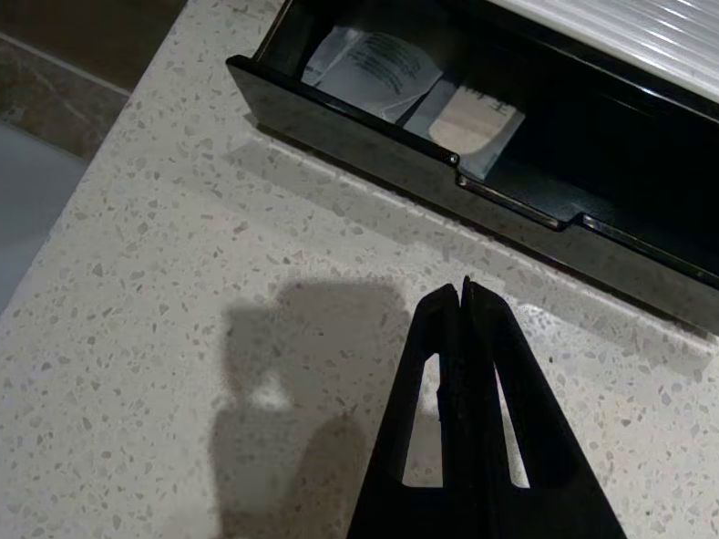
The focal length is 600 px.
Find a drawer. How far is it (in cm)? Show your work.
Pixel: (652, 194)
Edges: (512, 245), (592, 50)
Size in pixels = sqrt((592 - 512)^2 + (245 - 50)^2) = 211 px
True size: about 7.5 cm
Depth = focal length * true size / size in pixels = 600 * 7.5 / 211 = 21.3 cm
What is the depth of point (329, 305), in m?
0.244
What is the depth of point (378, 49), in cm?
22.1
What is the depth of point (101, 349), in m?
0.239
